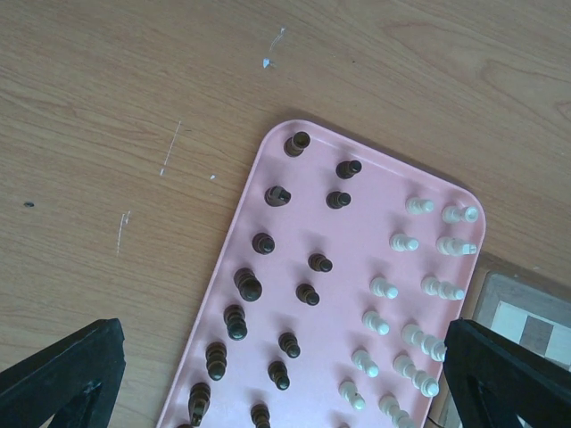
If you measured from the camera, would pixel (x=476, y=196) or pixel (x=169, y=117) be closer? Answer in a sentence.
Pixel (x=169, y=117) is the nearer one.
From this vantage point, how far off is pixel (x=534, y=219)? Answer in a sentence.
Pixel (x=534, y=219) sits about 34.5 cm away.
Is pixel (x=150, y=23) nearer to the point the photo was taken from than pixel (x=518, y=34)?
Yep.
